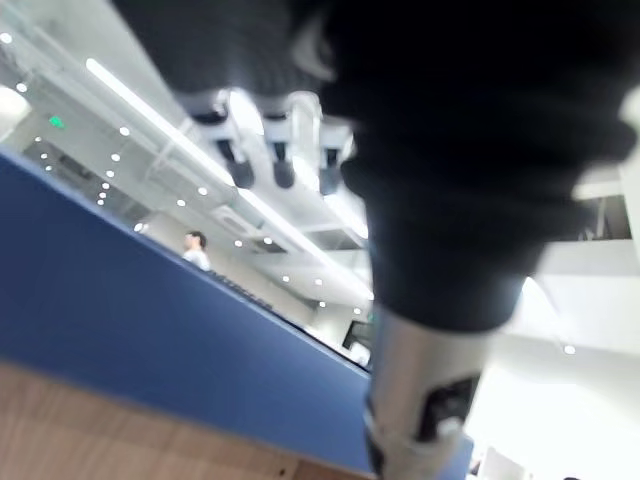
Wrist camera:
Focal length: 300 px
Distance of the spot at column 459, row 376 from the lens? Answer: It's 6.6 centimeters away.
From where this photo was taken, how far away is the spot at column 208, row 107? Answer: It's about 8.9 centimeters away.
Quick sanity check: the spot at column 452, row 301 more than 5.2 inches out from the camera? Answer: nope
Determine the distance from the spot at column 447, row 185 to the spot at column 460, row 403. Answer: 5.3 centimeters
